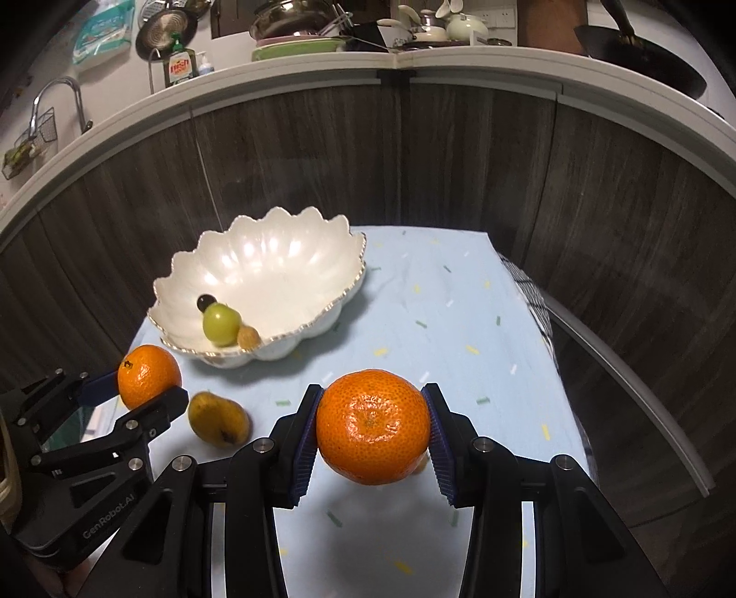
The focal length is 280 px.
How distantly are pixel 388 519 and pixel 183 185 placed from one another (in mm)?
597

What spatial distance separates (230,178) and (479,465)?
0.584 m

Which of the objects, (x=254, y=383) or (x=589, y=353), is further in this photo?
(x=589, y=353)

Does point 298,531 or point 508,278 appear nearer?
point 298,531

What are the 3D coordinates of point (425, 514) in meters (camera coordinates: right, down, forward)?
(0.041, 0.154, 0.179)

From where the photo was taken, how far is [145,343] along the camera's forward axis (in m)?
0.305

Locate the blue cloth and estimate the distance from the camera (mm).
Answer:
[451,313], 330 mm

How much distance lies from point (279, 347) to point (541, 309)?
1.059 feet

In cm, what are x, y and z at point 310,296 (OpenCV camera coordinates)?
(-8.0, -2.6, 35.6)

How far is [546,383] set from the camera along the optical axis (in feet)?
0.807

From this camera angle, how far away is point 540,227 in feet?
1.232

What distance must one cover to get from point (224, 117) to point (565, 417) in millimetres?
667

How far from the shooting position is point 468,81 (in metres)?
0.338

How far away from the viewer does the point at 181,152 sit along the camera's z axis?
364mm

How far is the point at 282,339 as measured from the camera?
0.757 feet

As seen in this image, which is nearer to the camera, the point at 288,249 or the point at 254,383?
the point at 254,383

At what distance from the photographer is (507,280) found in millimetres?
356

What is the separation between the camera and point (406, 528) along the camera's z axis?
6.77 inches
